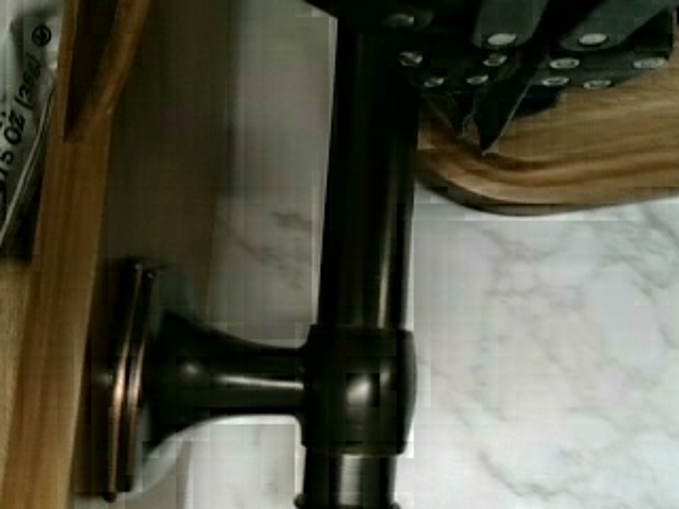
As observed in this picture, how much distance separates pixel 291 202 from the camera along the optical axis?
23.6 centimetres

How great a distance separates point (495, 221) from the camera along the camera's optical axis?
235 millimetres

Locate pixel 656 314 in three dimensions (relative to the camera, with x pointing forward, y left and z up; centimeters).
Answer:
(23.1, -11.2, -2.1)

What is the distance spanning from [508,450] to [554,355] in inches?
1.45

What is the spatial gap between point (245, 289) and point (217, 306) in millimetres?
11

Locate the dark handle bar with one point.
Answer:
(359, 266)

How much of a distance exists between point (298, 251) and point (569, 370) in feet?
0.342

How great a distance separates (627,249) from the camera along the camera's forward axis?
0.766 ft

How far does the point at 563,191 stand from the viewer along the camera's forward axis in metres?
0.223

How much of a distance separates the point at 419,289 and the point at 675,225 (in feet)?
0.311

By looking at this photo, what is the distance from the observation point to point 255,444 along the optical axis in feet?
0.749

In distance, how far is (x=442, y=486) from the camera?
226 millimetres

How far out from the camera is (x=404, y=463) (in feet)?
0.746

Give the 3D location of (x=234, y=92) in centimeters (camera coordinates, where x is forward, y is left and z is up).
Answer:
(24.1, 3.9, 6.0)

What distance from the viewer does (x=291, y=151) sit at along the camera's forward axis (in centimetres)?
23.8
